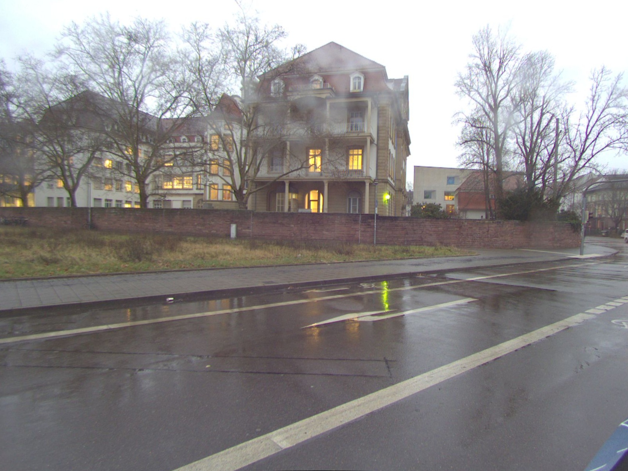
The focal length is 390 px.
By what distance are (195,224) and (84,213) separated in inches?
556

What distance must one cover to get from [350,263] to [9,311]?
34.4 feet

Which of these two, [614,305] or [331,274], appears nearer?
[614,305]

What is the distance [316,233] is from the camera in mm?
31396

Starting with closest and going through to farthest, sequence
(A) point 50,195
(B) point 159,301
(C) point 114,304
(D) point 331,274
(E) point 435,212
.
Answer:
(C) point 114,304 → (B) point 159,301 → (D) point 331,274 → (E) point 435,212 → (A) point 50,195

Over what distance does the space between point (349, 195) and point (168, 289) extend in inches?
1434

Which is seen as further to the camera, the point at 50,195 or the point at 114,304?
the point at 50,195

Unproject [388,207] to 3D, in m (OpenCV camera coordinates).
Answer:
(8.28, -3.07, 43.22)

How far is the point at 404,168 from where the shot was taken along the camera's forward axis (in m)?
59.8

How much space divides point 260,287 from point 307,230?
21893 mm

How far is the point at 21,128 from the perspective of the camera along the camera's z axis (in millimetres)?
41747

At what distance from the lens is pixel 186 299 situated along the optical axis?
27.9ft

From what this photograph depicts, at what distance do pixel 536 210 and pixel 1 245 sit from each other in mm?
34377

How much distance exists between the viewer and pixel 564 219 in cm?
3531

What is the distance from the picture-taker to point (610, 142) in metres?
31.5

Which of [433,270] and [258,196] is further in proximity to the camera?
[258,196]

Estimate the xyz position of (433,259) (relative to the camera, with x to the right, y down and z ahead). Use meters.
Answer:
(5.44, 1.06, 17.67)

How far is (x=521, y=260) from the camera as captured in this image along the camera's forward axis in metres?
19.5

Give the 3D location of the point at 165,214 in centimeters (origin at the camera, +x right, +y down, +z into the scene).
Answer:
(-1368, -182, 3603)

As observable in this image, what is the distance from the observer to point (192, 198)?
7506 cm

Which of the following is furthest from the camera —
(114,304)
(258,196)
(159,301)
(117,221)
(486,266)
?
(258,196)

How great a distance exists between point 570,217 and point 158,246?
37.4 m

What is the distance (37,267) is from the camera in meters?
10.1
